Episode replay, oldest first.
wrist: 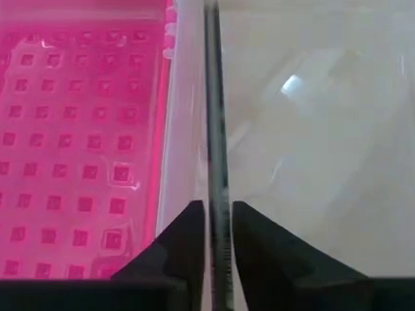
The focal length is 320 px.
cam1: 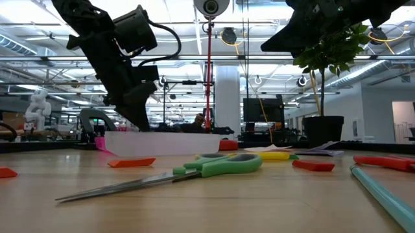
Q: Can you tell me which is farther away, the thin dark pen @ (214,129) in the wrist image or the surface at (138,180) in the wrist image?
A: the surface at (138,180) in the wrist image
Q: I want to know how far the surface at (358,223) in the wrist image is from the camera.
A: 15.0 cm
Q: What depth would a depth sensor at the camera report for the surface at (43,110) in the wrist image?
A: 17.4 cm
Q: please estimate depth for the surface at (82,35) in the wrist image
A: 18.6 cm
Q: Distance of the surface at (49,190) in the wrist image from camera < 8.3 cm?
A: no
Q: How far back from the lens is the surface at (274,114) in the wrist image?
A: 16.6 cm
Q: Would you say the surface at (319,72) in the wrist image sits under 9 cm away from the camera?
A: no
